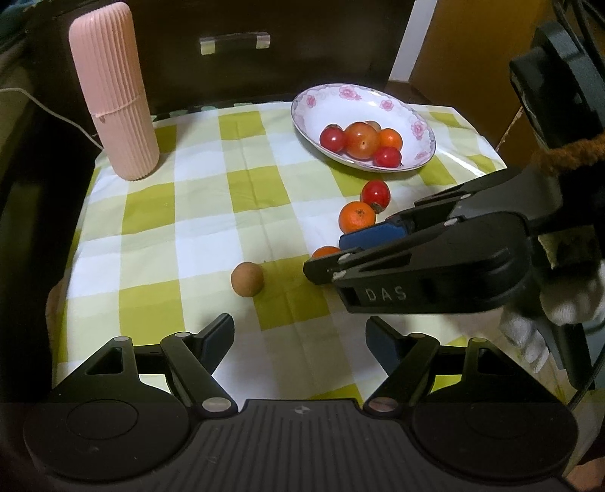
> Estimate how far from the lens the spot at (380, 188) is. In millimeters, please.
267
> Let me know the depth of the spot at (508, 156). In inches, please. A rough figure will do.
25
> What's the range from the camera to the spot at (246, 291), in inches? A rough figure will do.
8
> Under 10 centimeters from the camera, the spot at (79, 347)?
No.
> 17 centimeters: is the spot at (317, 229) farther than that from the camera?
Yes.
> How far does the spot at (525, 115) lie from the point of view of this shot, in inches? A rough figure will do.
20
